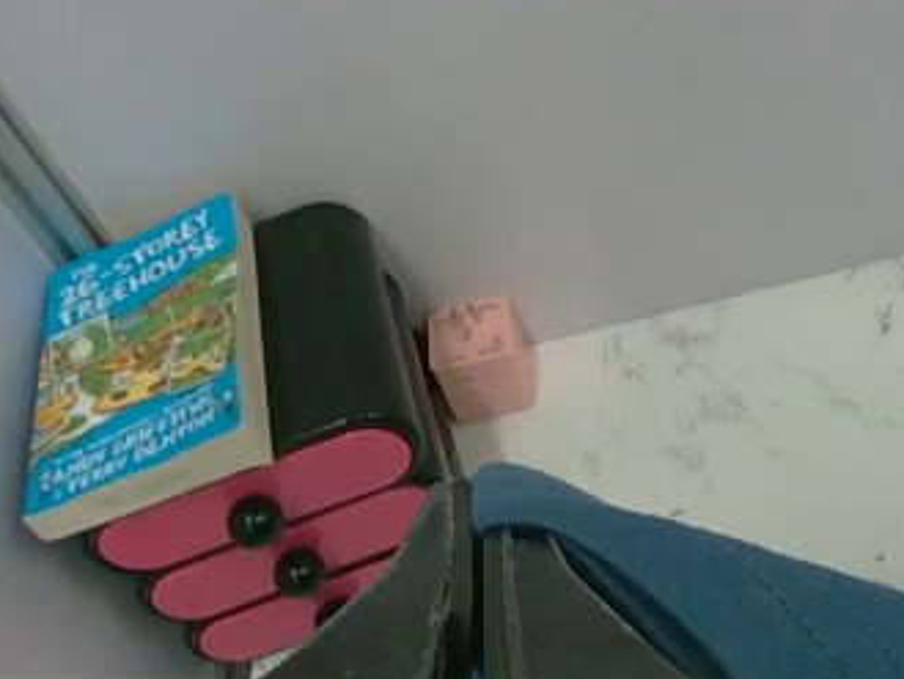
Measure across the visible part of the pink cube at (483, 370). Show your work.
Physical span ≈ 8.0 cm
Edge pixels: (467, 304), (495, 414)
Span in pixels = √((495 − 467)² + (414 − 304)²) = 114 px
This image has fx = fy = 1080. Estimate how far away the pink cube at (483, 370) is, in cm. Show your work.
Depth = focal length × physical span / span in pixels = 1080 × 8.0 / 114 = 75.8 cm
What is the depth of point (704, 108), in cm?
66.4
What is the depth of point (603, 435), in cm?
74.2
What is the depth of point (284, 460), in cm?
56.9
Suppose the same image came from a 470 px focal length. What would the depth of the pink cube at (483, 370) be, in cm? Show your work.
Depth = focal length × physical span / span in pixels = 470 × 8.0 / 114 = 33.0 cm
